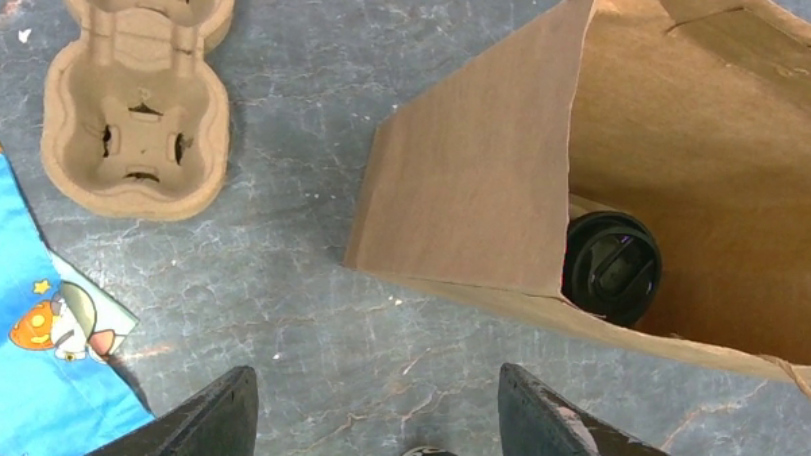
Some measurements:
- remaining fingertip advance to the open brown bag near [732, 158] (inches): 8.5
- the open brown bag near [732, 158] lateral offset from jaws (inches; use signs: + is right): 8.6
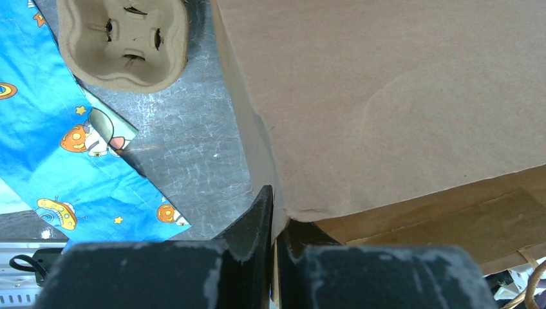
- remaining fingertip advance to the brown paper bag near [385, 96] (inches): 1.4
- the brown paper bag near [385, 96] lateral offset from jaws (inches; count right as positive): 2.3
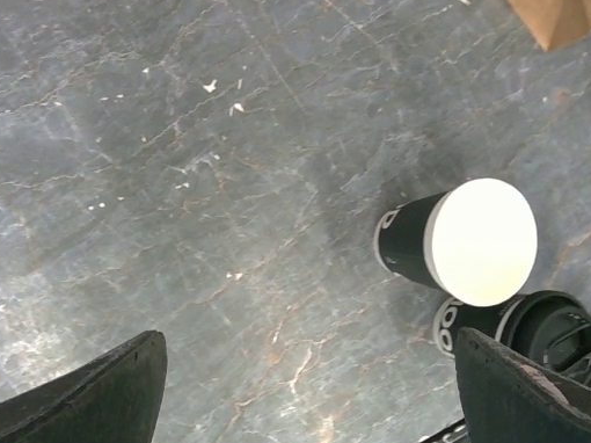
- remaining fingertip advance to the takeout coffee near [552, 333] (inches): 4.7
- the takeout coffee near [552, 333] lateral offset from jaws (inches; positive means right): 7.0
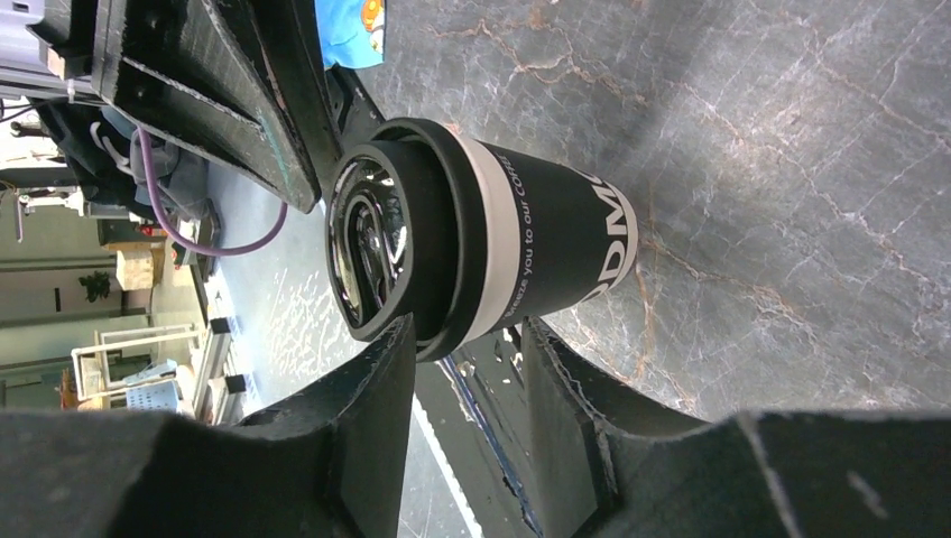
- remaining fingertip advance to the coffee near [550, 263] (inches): 1.2
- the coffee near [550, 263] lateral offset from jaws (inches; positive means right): 1.1
